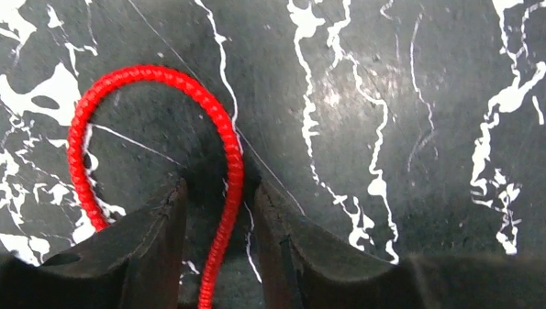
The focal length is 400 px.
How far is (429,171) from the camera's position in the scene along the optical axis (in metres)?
0.160

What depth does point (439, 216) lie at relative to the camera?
16.8 centimetres

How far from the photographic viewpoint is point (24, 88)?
12.7cm

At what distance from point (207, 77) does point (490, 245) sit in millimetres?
136

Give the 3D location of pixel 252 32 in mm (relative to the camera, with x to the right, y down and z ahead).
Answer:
(-7, -41, 132)

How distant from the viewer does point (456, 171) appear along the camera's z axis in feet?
0.530

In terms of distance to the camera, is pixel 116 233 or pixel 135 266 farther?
pixel 116 233

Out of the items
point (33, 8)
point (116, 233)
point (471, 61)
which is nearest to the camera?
point (116, 233)

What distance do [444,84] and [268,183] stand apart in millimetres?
72

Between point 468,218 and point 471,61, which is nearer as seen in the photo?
point 471,61

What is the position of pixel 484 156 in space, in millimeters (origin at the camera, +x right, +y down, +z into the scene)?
(80, 0, 161)

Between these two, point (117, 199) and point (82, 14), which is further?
point (117, 199)

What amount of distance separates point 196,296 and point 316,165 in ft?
0.248

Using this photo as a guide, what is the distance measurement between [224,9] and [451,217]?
0.121 meters

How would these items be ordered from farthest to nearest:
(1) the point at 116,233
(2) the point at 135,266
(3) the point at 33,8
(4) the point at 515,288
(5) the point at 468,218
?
(5) the point at 468,218 → (3) the point at 33,8 → (1) the point at 116,233 → (2) the point at 135,266 → (4) the point at 515,288

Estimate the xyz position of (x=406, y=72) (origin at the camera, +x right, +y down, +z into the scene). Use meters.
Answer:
(0.046, -0.029, 0.144)

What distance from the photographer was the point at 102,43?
126 mm

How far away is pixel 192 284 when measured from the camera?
165mm

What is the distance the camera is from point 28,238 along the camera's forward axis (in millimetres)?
148

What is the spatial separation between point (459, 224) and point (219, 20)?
0.408ft

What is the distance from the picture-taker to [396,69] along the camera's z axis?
0.470ft

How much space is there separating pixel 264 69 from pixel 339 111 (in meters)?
0.031

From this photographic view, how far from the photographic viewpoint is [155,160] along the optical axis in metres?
0.143
